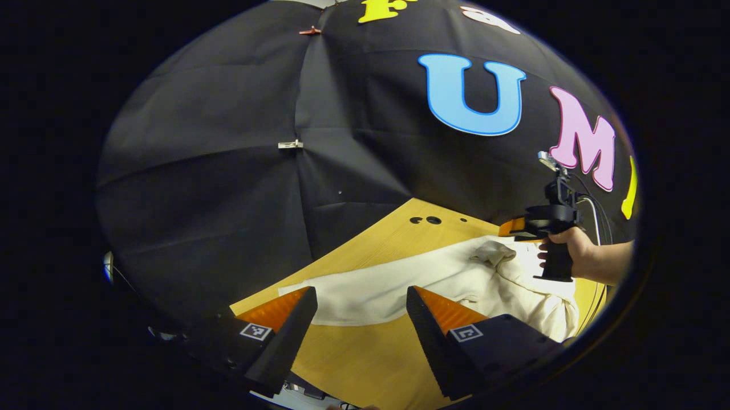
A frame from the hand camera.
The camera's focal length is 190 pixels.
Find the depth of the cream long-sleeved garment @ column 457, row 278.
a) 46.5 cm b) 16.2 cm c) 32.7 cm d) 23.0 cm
c
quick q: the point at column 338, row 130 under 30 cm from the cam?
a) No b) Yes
a
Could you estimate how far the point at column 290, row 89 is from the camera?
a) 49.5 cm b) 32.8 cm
a
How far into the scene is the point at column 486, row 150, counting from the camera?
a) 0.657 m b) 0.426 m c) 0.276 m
b
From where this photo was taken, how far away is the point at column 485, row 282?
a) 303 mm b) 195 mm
a
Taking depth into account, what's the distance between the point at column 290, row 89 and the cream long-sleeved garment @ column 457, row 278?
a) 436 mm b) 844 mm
b
